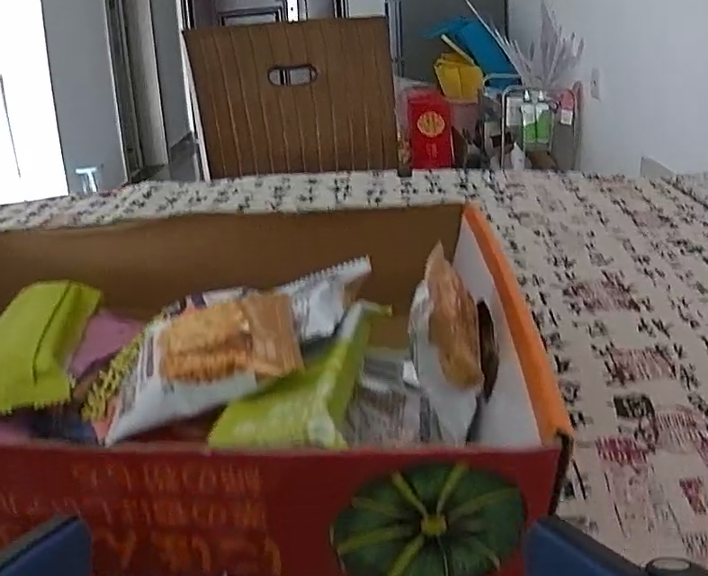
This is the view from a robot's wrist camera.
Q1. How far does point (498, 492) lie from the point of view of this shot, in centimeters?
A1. 18.2cm.

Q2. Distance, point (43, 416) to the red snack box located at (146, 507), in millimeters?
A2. 93mm.

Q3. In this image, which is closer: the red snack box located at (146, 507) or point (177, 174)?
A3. The red snack box located at (146, 507).

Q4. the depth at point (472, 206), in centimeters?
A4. 36.9cm.

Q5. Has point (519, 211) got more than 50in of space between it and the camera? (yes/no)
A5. No.

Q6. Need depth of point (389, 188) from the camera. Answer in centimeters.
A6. 67.6cm.

